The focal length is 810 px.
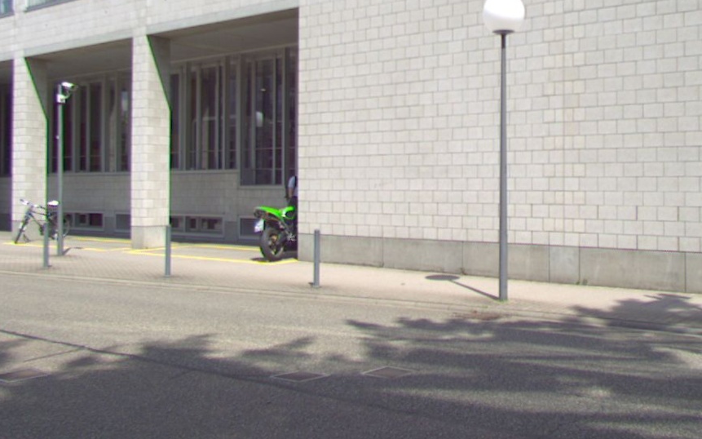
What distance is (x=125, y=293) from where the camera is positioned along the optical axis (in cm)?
1164

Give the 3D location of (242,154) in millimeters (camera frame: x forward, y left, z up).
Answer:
(20842, 2649, 1588)

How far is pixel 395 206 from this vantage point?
14.0 m

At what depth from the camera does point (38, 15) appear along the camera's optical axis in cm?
2178

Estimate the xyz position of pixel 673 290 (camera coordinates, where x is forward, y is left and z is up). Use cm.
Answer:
(1033, -423, -92)

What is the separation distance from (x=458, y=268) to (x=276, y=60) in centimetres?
1269

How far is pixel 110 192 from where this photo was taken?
24.6 m

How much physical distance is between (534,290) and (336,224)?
5.21 m

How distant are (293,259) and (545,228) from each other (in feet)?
16.3

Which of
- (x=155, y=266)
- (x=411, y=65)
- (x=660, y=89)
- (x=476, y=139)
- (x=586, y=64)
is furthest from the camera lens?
(x=155, y=266)

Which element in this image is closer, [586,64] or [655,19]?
[655,19]

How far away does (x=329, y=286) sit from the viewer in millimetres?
11721

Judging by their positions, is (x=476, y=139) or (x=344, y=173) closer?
(x=476, y=139)

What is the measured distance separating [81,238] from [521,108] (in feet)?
44.3

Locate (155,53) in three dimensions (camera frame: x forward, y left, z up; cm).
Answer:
(1899, 438, 368)

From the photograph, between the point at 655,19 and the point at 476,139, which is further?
the point at 476,139

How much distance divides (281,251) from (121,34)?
23.5 ft

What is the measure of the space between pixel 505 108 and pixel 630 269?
2.97 m

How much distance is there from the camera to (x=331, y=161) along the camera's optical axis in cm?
1497

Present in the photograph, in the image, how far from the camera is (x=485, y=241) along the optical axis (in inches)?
502

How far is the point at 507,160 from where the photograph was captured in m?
12.4

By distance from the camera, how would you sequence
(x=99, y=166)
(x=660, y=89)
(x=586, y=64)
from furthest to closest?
(x=99, y=166), (x=586, y=64), (x=660, y=89)

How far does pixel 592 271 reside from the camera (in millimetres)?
11512
